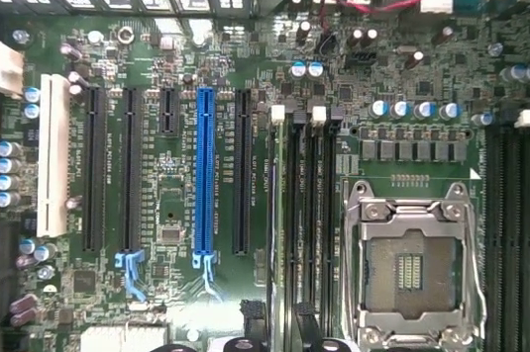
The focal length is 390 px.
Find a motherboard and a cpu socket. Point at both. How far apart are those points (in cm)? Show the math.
Motherboard: at (356, 167), depth ≈ 22.2 cm
Cpu socket: at (409, 269), depth ≈ 22.0 cm
Gap in the image plane ≈ 6.5 cm
Depth gap = 22.2 - 22.0 = 0.2 cm
Straight-line distance = √(gap in the image plane² + depth gap²) = √(6.5² + 0.2²) = 6.5 cm
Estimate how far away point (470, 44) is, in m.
0.226
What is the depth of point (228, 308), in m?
0.219
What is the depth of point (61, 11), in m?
0.216
